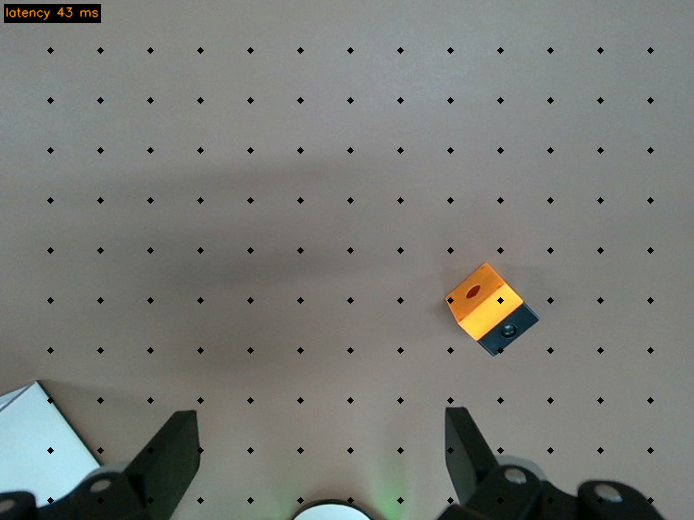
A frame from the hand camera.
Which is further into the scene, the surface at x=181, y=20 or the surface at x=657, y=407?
surface at x=657, y=407

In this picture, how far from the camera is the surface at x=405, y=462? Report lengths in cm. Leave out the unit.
64.3

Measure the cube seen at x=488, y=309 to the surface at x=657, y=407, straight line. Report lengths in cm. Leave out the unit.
35.9

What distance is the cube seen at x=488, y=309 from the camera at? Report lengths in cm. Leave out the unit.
47.6

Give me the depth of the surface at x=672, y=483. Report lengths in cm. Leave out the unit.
65.5

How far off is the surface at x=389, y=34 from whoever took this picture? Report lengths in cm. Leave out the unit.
44.9

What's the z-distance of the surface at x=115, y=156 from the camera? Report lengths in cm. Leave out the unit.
49.3

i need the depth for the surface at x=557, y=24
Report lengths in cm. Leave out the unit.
44.5

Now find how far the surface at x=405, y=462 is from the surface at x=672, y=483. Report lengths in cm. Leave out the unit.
42.4

